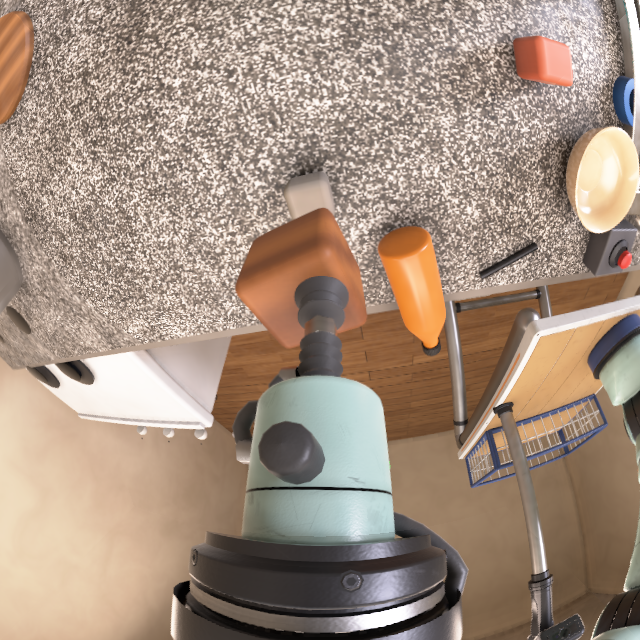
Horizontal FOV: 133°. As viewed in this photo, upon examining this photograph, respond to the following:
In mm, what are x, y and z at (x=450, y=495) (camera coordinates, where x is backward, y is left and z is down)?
(-2523, -1529, 2057)

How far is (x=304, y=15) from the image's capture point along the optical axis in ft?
0.456

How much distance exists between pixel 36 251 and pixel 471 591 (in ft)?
13.016

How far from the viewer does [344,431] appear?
0.061 meters

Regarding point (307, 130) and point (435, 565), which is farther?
point (307, 130)

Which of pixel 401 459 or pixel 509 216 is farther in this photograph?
pixel 401 459

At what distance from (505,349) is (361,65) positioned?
1.673ft

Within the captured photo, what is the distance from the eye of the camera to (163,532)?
155.9cm

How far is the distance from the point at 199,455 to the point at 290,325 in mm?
2912

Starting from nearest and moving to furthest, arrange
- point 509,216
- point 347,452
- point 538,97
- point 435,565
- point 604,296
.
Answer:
1. point 435,565
2. point 347,452
3. point 538,97
4. point 509,216
5. point 604,296

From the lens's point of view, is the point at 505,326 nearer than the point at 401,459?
Yes

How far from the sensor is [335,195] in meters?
0.280

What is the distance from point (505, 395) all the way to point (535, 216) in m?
0.369

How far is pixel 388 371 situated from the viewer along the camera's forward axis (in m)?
2.086

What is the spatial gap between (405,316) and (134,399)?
844 millimetres

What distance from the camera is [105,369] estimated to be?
0.607 meters

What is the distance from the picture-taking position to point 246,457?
7.5 centimetres

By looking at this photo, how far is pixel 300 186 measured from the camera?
0.234 m

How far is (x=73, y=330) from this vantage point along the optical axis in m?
0.448

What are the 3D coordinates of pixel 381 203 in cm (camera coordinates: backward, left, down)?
(-28.4, -6.9, -13.0)

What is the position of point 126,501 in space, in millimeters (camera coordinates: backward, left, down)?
(-1357, 1420, 1332)

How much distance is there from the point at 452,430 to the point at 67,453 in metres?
3.906

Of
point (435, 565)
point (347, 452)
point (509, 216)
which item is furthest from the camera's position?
point (509, 216)
